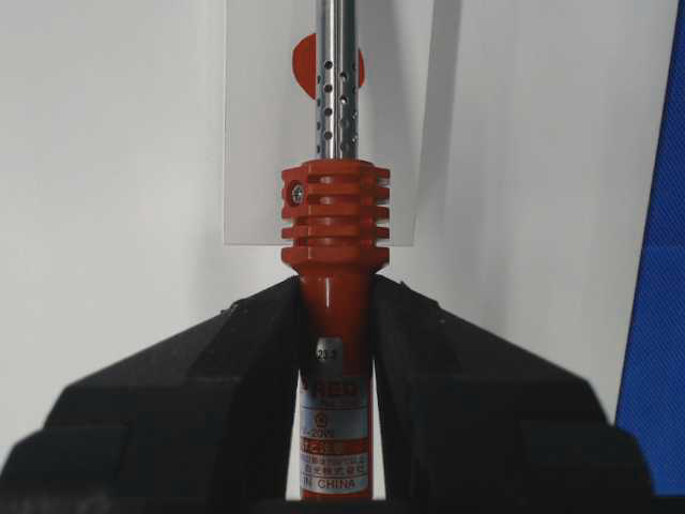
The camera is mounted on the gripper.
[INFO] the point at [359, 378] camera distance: 6 inches.
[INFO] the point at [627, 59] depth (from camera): 9 inches.
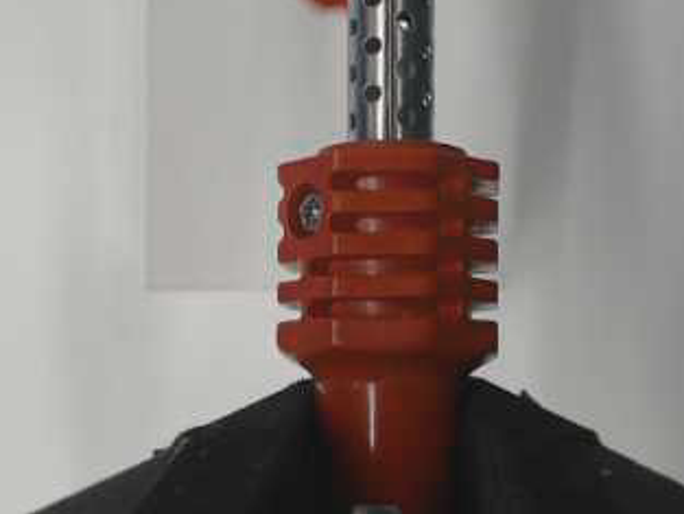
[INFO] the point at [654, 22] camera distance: 9 inches.
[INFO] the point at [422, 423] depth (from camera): 6 inches.
